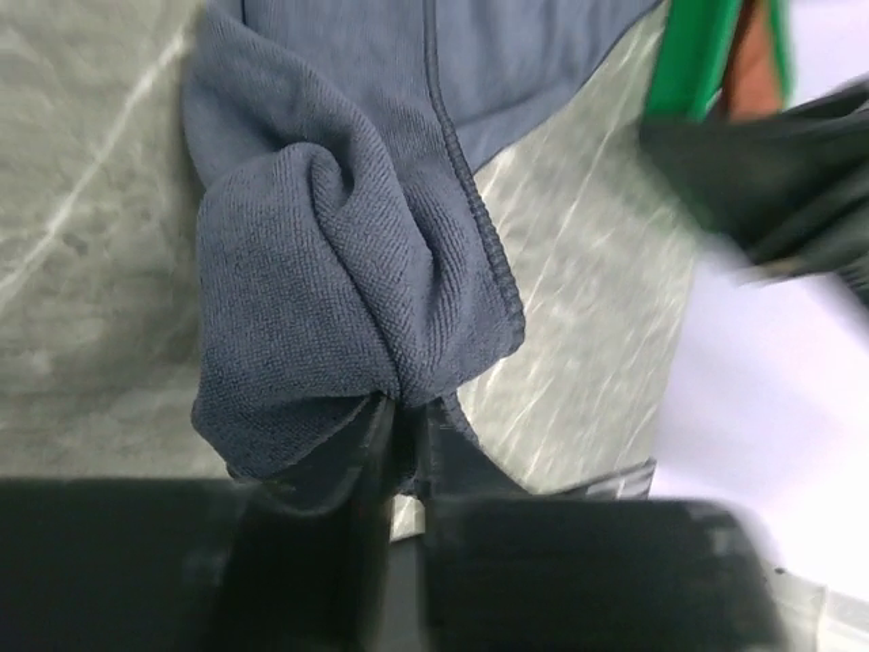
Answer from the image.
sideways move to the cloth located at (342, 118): 0.024 m left
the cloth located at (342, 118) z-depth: 0.171 m
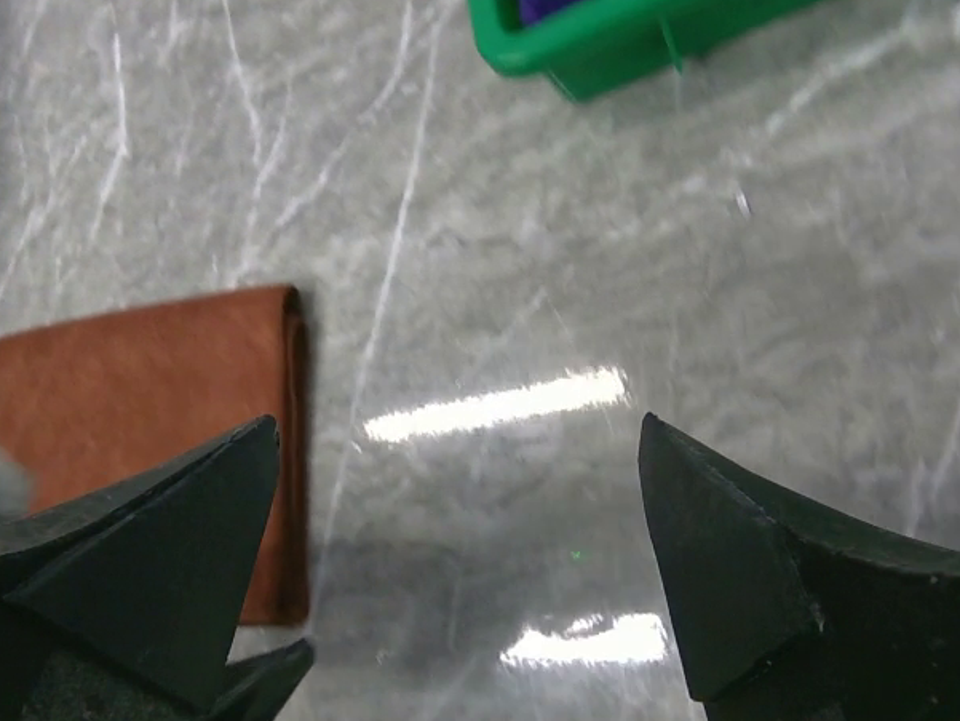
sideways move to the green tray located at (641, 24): 0.059 m right
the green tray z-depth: 0.208 m
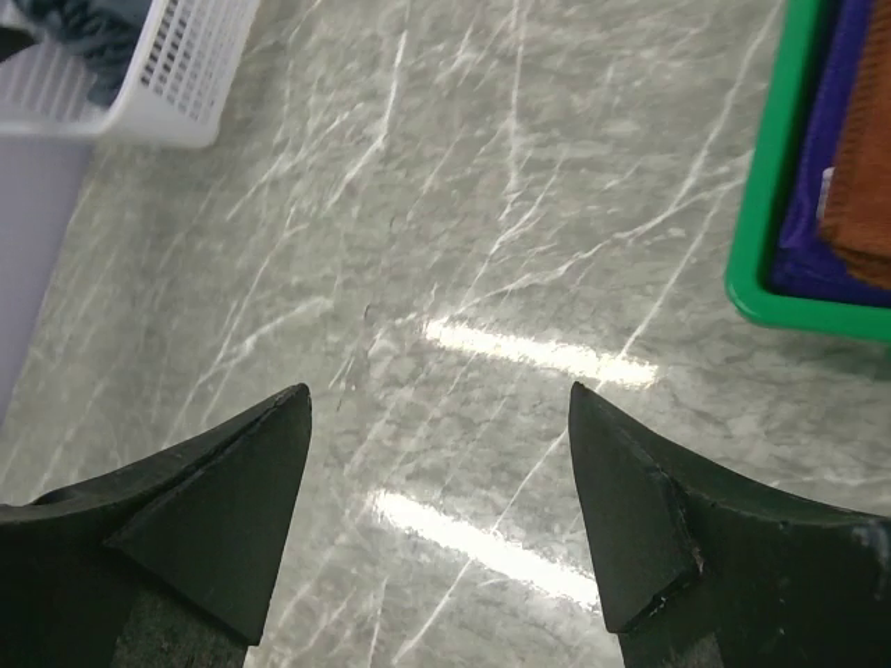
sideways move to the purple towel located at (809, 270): 0.144 m right
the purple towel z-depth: 0.213 m
